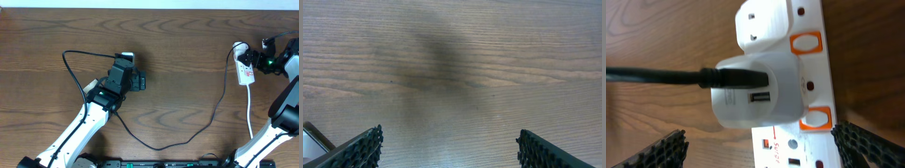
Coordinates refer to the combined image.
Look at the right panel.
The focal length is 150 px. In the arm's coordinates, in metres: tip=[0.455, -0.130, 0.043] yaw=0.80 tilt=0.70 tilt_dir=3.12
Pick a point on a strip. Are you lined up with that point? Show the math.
Strip: pixel (802, 151)
Where the gripper would land, going straight down: (772, 129)
Offset right in the image ≈ 0.022 m
Offset up in the image ≈ -0.013 m
Image right, in the arm's axes = (cos(yaw), sin(yaw)) = (cos(0.80), sin(0.80)) = (0.697, 0.717)
Image up, in the arm's axes = (-sin(yaw), cos(yaw)) = (-0.717, 0.697)
Move = offset right · image right + offset up · image up = 0.022 · (0.697, 0.717) + (-0.013) · (-0.717, 0.697) = (0.025, 0.007) m
Target = tip + move = (0.455, -0.130) + (0.025, 0.007) = (0.480, -0.123) m
Distance to move = √(0.025² + 0.007²) = 0.026 m
Lined up (within 0.02 m)? 0.026 ≥ 0.02, so no
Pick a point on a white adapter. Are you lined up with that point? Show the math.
White adapter: pixel (760, 101)
Where the gripper would land, going straight down: (772, 129)
Offset right in the image ≈ 0.007 m, ignoring height (the point only appears left of the landing spot because of the viewpoint)
Offset up in the image ≈ 0.025 m
Image right, in the arm's axes = (cos(yaw), sin(yaw)) = (cos(0.80), sin(0.80)) = (0.697, 0.717)
Image up, in the arm's axes = (-sin(yaw), cos(yaw)) = (-0.717, 0.697)
Move = offset right · image right + offset up · image up = 0.007 · (0.697, 0.717) + 0.025 · (-0.717, 0.697) = (-0.013, 0.022) m
Target = tip + move = (0.455, -0.130) + (-0.013, 0.022) = (0.442, -0.108) m
Distance to move = √((-0.013)² + 0.022²) = 0.026 m
Lined up (within 0.02 m)? 0.026 ≥ 0.02, so no
